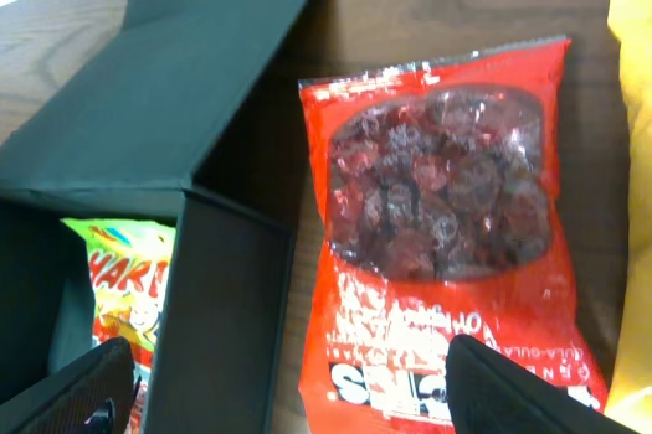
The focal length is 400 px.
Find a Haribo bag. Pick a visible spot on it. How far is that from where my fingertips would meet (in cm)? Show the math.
Where the fingertips would meet: pixel (282, 369), depth ≈ 9.5 cm
Haribo bag: pixel (445, 264), depth ≈ 14.6 cm
Ahead = object depth - fingertip depth = 14.6 - 9.5 = 5.1 cm
Right of the fingertips ≈ 5.9 cm
Down from the fingertips ≈ -1.9 cm
Total distance = √(ahead² + right² + down²) = √(5.1² + 5.9² + (-1.9)²) = 8.0 cm
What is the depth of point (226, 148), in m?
0.253
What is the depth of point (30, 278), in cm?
28.8
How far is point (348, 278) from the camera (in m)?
0.161
